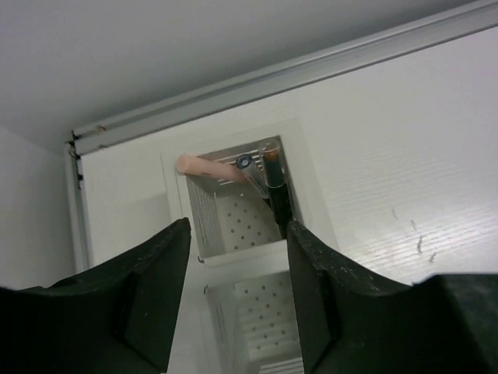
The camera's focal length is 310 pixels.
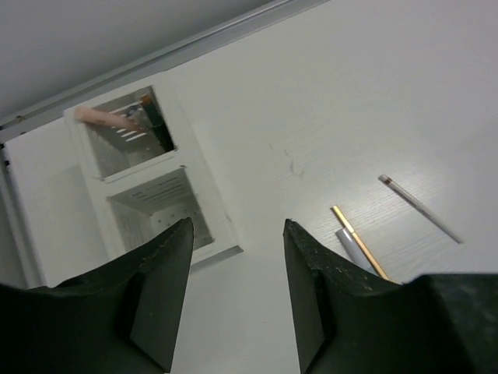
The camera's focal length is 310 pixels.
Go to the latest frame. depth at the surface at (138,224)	12.7 in.
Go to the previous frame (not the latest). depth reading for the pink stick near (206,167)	8.8 in.
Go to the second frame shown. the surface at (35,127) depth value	17.7 in.
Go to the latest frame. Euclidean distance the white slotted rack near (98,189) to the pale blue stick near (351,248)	11.5 in.
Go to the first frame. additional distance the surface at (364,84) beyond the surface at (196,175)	4.8 in.
